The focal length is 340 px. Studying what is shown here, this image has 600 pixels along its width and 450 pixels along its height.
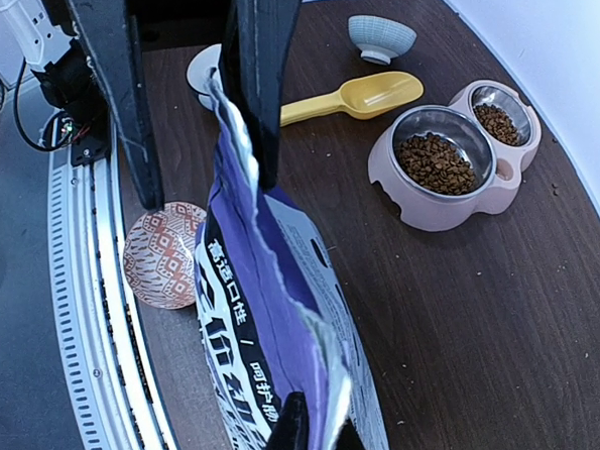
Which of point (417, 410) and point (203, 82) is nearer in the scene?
point (417, 410)

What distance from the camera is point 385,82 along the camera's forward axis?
17.48 inches

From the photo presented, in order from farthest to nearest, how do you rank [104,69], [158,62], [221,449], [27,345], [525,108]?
[158,62] → [525,108] → [27,345] → [221,449] → [104,69]

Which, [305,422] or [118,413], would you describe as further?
[118,413]

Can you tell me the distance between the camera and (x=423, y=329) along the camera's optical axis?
0.368m

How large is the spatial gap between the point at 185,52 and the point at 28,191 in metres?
0.355

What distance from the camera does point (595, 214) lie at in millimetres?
425

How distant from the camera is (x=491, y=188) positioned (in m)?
0.381

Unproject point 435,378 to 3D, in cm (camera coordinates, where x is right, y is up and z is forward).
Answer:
(15.4, -17.7, 34.6)

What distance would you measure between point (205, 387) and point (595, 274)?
57.4 centimetres

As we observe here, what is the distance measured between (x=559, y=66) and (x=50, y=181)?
34.19 inches

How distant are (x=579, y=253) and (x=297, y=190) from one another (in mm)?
439

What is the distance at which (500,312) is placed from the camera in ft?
1.223

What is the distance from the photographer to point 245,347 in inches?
5.20

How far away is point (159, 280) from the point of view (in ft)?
1.209

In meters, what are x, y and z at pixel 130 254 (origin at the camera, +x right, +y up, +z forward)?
(-0.188, -0.033, 0.348)

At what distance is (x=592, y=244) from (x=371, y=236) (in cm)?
38.0

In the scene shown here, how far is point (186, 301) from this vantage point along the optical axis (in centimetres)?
34.2

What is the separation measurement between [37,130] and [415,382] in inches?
27.69

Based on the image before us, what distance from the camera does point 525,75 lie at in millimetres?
518

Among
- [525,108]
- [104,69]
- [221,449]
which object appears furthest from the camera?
[525,108]

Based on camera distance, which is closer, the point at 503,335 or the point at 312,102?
the point at 503,335

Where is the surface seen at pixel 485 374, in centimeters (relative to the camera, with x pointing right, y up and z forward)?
(22.3, -18.2, 34.5)
